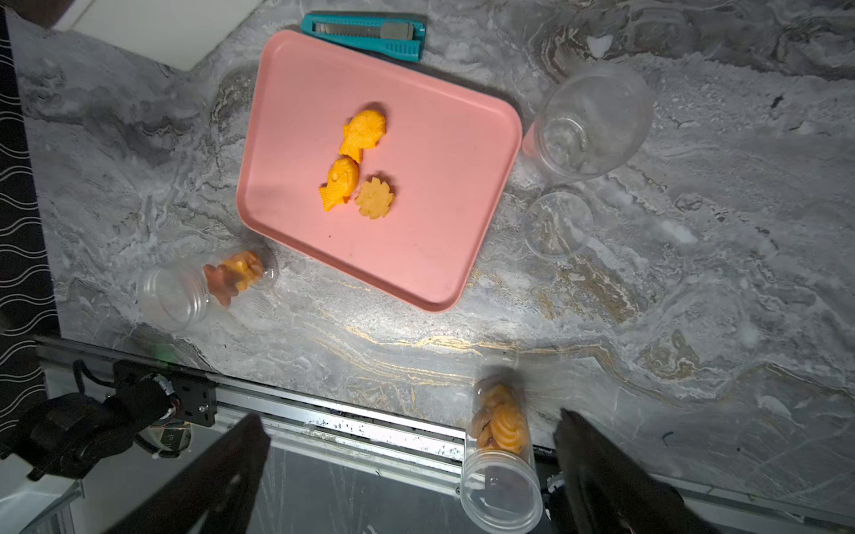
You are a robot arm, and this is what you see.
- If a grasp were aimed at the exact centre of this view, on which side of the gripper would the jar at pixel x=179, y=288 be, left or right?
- left
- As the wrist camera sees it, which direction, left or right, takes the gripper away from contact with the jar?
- right
